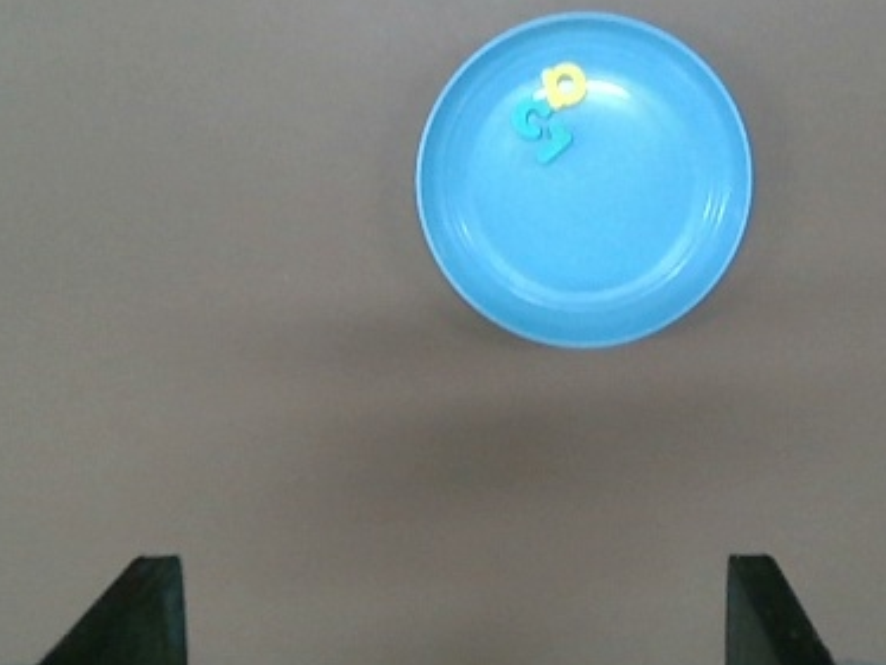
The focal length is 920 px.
The alignment correction needed for the blue plate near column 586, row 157 in the gripper's own frame is 5.2cm to the right and 7.0cm up.
Along the tool axis, the blue plate sits beyond the tool tip by 40.2cm.
